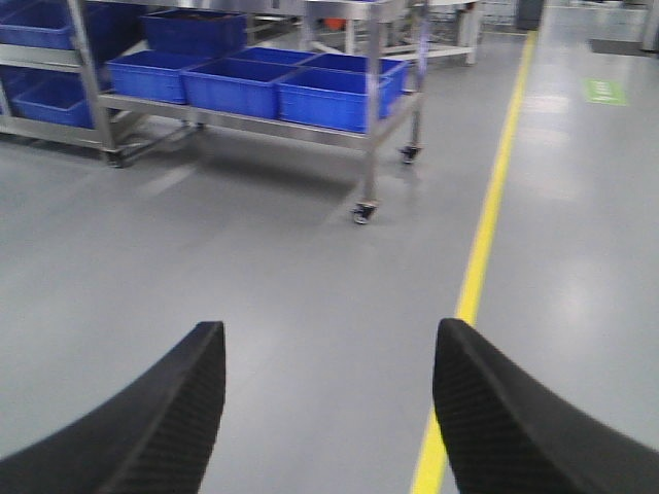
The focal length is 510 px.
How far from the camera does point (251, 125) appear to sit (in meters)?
2.235

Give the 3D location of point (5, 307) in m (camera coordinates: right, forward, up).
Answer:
(-1.094, 1.730, -0.261)

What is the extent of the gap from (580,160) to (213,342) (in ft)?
10.314

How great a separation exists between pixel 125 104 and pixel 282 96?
0.855 meters

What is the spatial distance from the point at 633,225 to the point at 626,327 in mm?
759

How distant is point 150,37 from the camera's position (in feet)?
8.948

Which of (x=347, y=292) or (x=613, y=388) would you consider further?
(x=347, y=292)

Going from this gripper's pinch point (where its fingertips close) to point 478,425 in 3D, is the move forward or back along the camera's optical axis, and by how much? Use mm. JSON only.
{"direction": "back", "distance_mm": 27}

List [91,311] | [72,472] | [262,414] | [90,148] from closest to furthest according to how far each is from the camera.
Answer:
[72,472] < [262,414] < [91,311] < [90,148]

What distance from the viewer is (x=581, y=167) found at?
9.159ft

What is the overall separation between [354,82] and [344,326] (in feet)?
3.990

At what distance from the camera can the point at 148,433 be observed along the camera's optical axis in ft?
0.235

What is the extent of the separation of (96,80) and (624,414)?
102.81 inches

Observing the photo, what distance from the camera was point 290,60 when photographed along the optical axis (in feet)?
8.821

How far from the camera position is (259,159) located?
2860 mm

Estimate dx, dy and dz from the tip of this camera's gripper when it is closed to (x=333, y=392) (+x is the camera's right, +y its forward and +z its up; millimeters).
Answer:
(9, 1300, -424)

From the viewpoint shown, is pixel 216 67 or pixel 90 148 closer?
pixel 216 67

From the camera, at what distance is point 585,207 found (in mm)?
2397

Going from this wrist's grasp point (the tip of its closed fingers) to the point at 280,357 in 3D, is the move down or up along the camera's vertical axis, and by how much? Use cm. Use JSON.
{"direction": "down", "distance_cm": 35.5}

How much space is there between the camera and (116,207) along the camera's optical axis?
2354 millimetres

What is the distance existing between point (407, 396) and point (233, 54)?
6.750ft

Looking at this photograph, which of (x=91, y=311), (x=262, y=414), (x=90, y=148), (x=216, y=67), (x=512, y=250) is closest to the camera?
(x=262, y=414)

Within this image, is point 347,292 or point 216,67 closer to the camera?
point 347,292

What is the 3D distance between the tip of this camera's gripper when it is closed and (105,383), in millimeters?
1518

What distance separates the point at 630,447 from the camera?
2.73 inches

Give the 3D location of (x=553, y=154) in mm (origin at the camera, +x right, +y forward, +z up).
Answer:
(1284, 2943, 432)

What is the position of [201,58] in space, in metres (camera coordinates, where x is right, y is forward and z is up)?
(-0.669, 2.661, 0.896)
